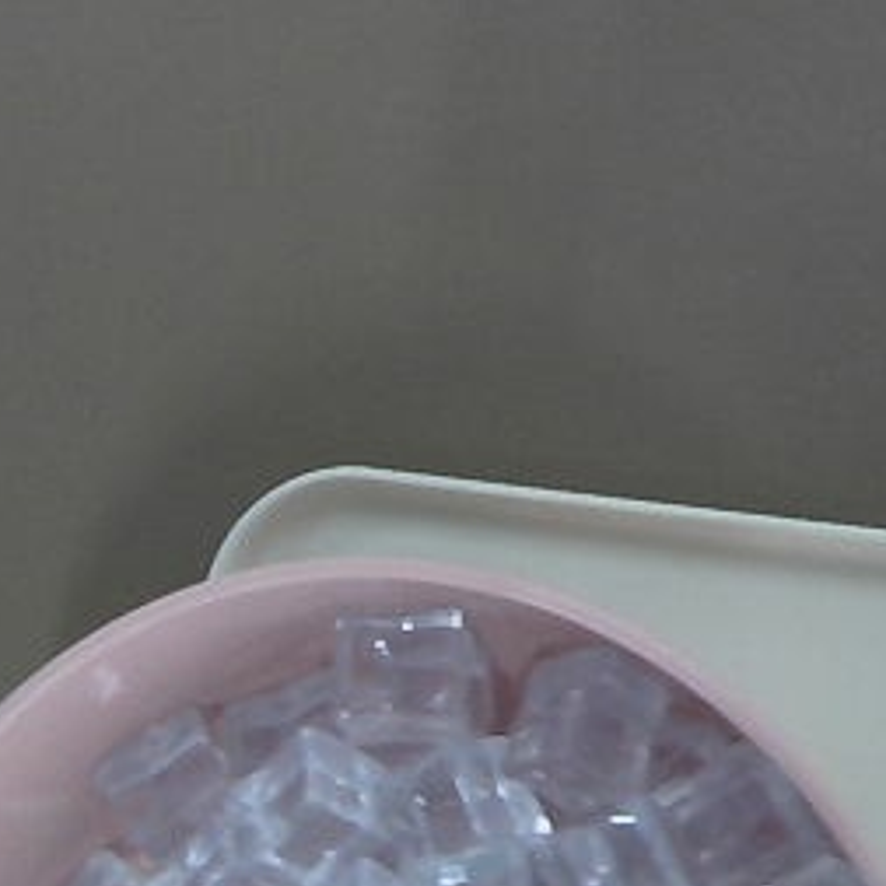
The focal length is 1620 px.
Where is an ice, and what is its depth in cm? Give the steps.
Position in the image: (590, 709)
Opposite edges: (519, 712), (650, 751)
Size in pixels = sqrt((650 - 519)^2 + (751 - 712)^2) = 137 px
Real size: about 2.7 cm
Distance from the camera = focal length * real size / size in pixels = 1620 * 2.7 / 137 = 31.9 cm
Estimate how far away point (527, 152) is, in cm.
38.8
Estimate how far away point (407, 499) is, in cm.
37.5
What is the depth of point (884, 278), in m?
0.367
